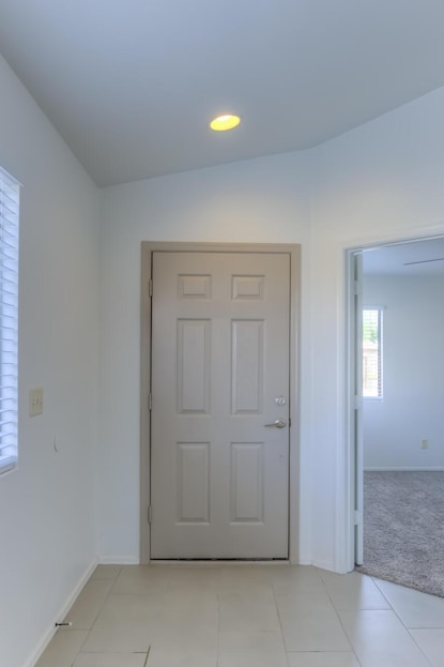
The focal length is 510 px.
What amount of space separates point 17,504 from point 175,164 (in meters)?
2.12

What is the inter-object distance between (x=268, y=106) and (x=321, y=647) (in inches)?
101

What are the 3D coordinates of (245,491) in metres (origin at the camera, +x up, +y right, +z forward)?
(-1.02, 0.15, 3.18)

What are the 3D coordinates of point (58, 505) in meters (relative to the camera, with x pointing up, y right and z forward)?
(-0.86, -0.81, 2.49)

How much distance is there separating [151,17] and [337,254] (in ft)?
5.61

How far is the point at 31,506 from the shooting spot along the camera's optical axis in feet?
7.06

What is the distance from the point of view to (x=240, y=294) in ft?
10.8

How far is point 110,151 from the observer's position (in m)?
2.85

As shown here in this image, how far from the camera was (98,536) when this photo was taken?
3.18 metres

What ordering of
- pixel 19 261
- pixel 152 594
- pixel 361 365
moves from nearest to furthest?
pixel 19 261 < pixel 152 594 < pixel 361 365

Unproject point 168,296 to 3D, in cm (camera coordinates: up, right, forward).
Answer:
(23, -34, 330)

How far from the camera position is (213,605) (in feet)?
8.43

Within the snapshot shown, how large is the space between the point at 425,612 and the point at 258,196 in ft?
8.52

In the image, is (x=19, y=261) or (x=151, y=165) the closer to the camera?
(x=19, y=261)

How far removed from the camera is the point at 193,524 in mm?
3179

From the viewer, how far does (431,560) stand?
10.5ft

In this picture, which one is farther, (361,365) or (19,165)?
(361,365)

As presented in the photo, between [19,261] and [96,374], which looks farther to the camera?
[96,374]

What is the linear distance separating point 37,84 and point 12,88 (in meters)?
0.15

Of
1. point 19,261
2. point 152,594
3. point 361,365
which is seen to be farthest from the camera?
point 361,365

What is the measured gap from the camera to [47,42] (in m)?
1.92

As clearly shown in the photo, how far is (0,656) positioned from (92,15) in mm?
2254

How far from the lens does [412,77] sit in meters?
2.56
